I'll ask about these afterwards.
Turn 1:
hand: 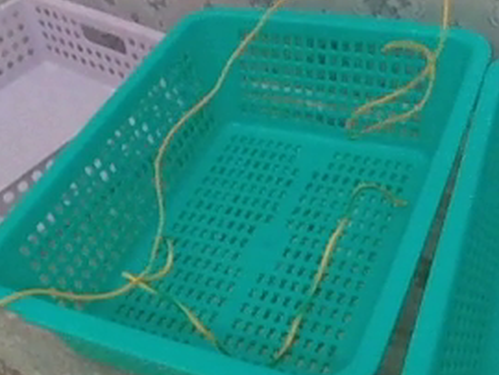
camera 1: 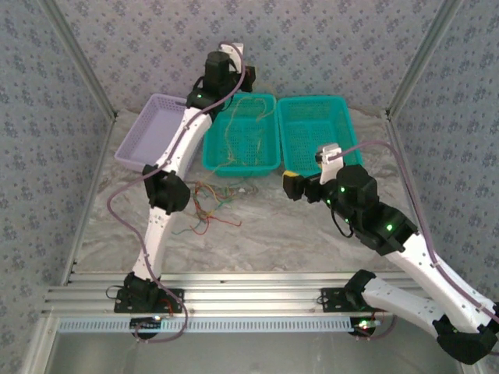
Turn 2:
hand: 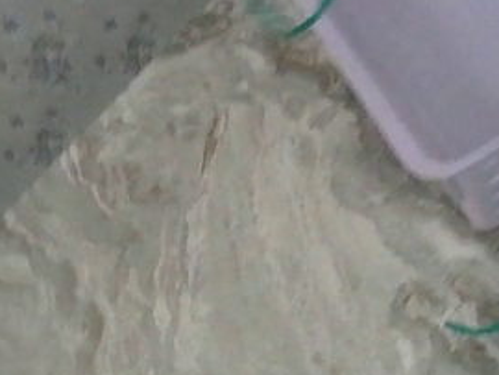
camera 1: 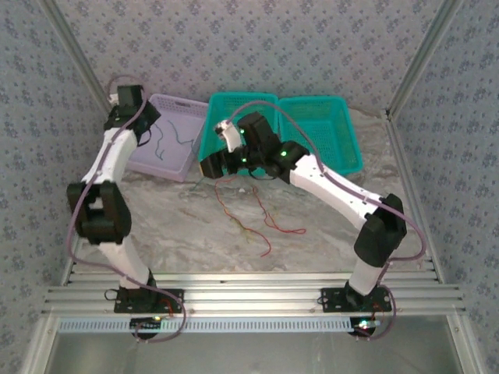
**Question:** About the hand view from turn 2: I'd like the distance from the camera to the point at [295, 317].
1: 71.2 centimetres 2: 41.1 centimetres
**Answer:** 2

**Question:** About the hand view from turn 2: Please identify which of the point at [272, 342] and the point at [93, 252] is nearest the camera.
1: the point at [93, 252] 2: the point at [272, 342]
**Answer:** 2

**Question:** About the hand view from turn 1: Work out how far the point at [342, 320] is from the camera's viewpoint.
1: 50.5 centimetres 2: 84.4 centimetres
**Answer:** 1

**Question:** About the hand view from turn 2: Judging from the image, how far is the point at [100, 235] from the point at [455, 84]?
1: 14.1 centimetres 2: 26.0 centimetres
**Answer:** 2

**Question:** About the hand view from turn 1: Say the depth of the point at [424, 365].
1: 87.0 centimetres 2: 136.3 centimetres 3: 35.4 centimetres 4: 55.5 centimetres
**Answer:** 3

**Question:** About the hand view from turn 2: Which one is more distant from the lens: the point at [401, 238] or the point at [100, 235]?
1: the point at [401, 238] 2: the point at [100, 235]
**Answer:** 2

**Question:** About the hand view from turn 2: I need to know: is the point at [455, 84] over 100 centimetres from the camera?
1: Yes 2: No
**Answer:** 2

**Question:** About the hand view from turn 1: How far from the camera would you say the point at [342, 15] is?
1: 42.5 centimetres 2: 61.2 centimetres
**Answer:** 2

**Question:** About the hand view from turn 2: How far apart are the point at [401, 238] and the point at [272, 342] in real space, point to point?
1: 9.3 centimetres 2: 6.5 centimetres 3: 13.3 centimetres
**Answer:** 1

